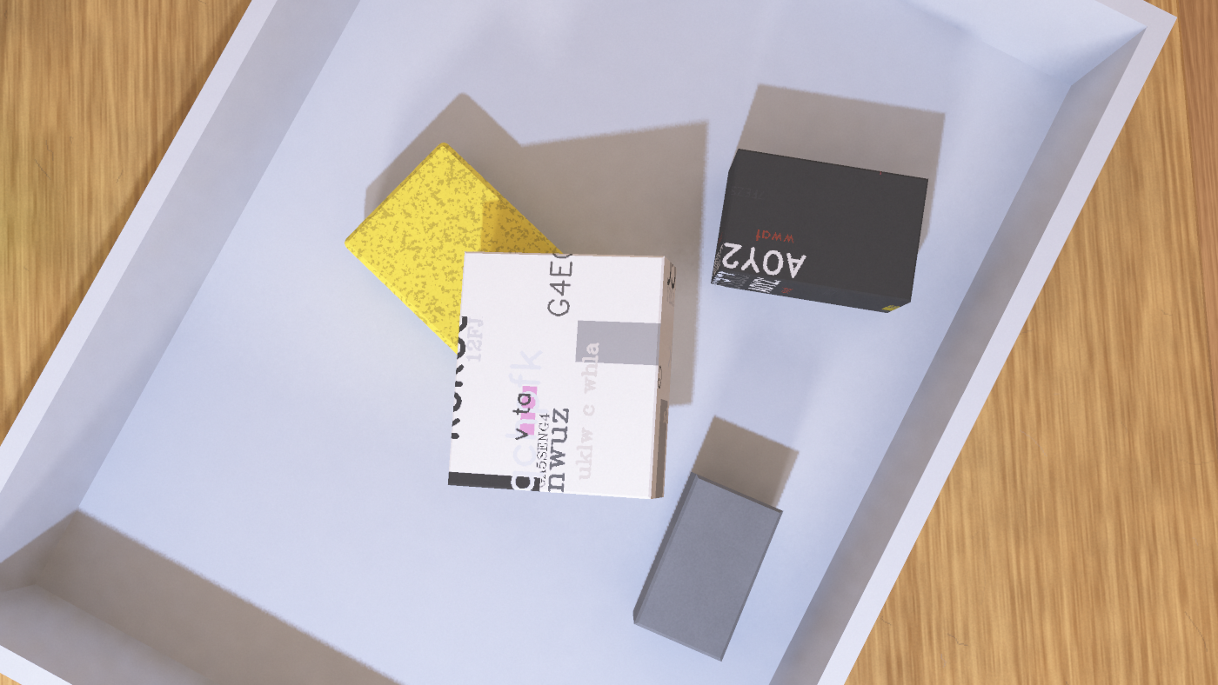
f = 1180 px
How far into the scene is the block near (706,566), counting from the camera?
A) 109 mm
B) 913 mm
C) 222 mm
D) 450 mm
D)

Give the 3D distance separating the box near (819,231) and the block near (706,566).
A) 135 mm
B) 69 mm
A)

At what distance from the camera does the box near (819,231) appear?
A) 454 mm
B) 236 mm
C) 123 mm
A)

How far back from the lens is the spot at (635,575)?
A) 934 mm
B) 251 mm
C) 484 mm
C)

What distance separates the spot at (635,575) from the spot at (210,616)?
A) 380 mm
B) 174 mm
B)

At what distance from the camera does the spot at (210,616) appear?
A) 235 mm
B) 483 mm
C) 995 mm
B)

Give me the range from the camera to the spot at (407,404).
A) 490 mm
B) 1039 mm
A)

